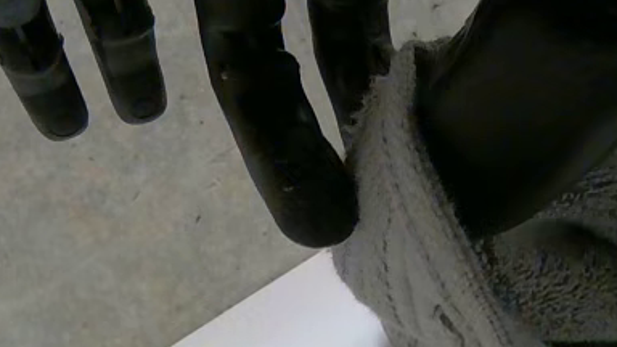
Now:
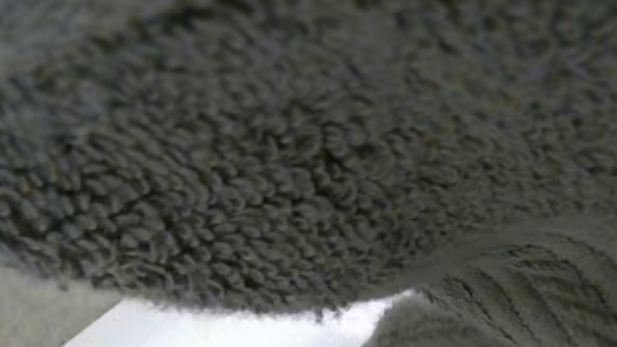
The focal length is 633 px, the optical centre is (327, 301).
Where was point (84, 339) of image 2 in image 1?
[247, 308]
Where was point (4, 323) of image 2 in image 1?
[193, 288]
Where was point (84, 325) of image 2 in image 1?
[247, 295]
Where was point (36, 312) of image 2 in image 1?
[215, 282]
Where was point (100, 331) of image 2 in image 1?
[259, 304]
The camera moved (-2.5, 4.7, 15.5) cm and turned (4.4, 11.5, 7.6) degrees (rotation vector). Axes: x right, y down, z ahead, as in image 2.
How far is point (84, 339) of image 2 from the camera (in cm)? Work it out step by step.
Match in image 1: (247, 308)
Lens distortion: small
Corrected for the turn = (247, 308) rotated by (-4.4, -11.5, -7.6) degrees = (117, 378)
Parallax in y = 378 - 339 = 39 px
Pixels from centre = 378 - 301 = 77 px
Depth = (focal length * move down - pixels from centre * move ahead) / parallax = (633 * 4.7 - 77 * 15.5) / 39 = (2975.1 - 1193.5) / 39 = 1781.6 / 39 = 45.7 cm
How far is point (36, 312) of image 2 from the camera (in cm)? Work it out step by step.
Match in image 1: (215, 282)
Lens distortion: small
Corrected for the turn = (215, 282) rotated by (-4.4, -11.5, -7.6) degrees = (79, 356)
Parallax in y = 356 - 312 = 44 px
Pixels from centre = 356 - 301 = 55 px
Depth = (focal length * move down - pixels from centre * move ahead) / parallax = (633 * 4.7 - 55 * 15.5) / 44 = (2975.1 - 852.5) / 44 = 2122.6 / 44 = 48.2 cm
